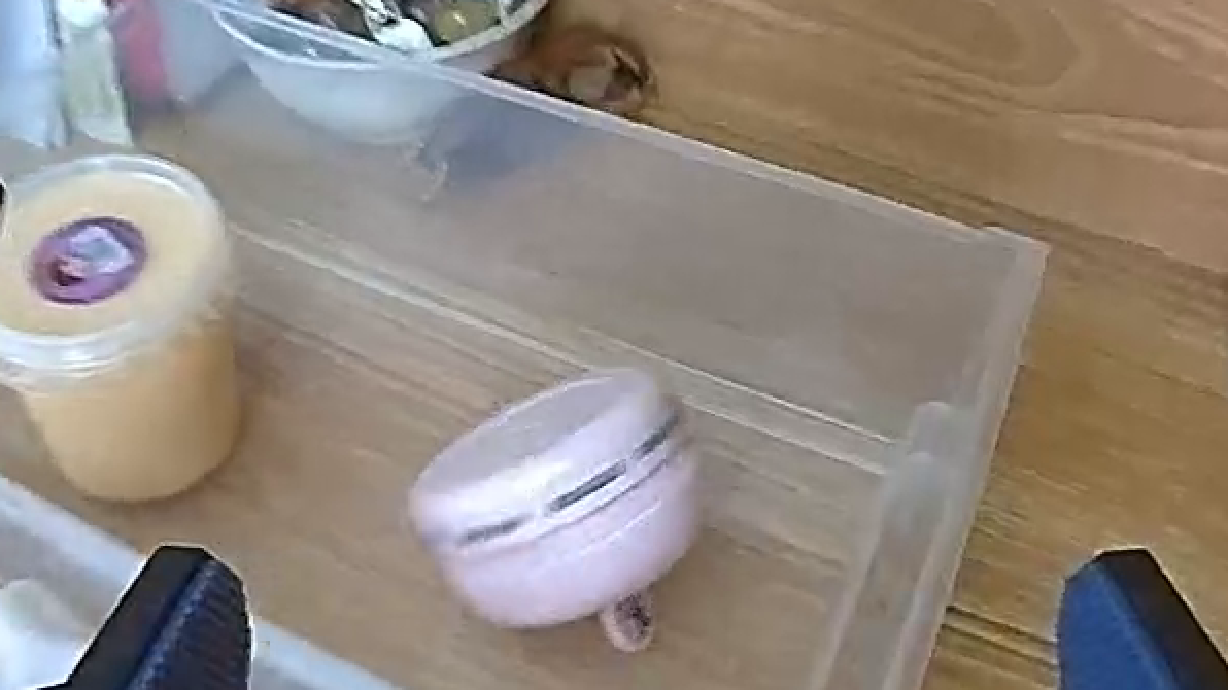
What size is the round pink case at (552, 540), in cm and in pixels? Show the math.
Real size ≈ 5.5 cm
Opposite edges: (463, 596), (695, 451)
Size in the image = √((695 - 463)² + (596 - 451)²) = 274 px
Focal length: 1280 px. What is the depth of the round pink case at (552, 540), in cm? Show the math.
Depth = focal length · real size / size in the image = 1280 · 5.5 / 274 = 25.7 cm
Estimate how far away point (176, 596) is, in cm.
9.8
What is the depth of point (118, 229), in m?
0.28
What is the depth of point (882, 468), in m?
0.32
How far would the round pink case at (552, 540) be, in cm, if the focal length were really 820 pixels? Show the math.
Depth = focal length · real size / size in the image = 820 · 5.5 / 274 = 16.5 cm
